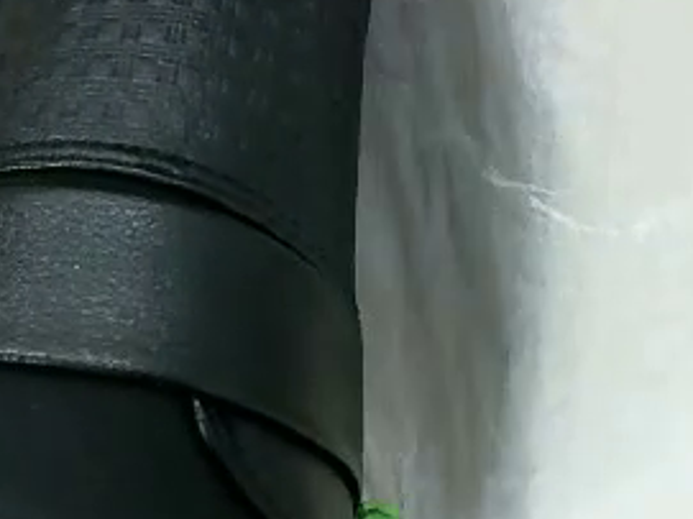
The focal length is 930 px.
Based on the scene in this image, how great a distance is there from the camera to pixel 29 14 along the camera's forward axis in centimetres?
10.2

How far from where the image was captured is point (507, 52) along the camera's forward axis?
0.145m

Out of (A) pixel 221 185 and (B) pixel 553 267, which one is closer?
(A) pixel 221 185

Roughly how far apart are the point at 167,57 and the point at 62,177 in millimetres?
18

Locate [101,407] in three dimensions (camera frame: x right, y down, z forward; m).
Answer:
(-0.024, 0.014, 0.088)

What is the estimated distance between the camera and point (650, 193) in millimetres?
161

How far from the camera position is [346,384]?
0.361 feet

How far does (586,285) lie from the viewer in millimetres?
159

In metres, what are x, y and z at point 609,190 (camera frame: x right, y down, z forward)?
(0.045, -0.012, 0.155)

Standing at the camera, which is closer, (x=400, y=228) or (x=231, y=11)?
(x=231, y=11)

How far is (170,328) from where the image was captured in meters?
0.092

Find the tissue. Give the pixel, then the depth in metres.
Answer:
(689,147), 0.163 metres

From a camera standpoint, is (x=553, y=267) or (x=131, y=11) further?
(x=553, y=267)

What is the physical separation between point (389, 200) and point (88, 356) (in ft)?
0.307

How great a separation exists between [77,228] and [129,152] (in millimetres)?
11

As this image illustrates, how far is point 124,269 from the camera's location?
0.304ft

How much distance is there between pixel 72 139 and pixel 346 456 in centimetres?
4.8

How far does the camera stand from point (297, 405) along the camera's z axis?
100 mm
